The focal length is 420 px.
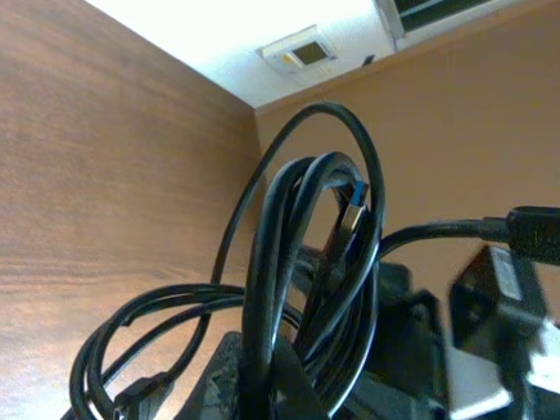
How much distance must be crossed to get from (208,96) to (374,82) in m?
0.384

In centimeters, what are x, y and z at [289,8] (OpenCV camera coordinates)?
(1.6, -34.9, 71.8)

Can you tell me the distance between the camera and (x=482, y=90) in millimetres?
863

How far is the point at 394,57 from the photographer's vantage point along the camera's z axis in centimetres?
95.4

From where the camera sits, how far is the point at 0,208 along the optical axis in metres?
0.424

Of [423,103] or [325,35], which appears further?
[423,103]

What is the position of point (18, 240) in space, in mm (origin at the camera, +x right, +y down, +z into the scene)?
(-281, 33, 433)

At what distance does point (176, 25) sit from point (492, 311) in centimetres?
68.9

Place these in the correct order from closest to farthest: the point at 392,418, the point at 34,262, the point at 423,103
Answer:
the point at 392,418 → the point at 34,262 → the point at 423,103

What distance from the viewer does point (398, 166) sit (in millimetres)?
926

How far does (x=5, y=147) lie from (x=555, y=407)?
0.526 m

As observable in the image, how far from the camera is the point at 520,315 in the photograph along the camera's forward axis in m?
0.183

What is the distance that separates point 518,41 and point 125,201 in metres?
0.805

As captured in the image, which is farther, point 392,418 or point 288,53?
point 288,53

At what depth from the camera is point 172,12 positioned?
0.674 m

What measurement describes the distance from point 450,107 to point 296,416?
935mm

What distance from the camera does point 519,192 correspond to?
81.4cm

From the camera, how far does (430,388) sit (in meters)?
0.208

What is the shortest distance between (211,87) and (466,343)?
2.651 ft

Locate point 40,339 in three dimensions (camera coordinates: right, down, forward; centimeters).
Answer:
(-25.6, 13.8, 43.2)

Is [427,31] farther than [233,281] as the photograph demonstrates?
Yes

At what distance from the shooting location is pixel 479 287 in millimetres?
206

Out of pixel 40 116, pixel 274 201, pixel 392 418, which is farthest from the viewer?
pixel 40 116
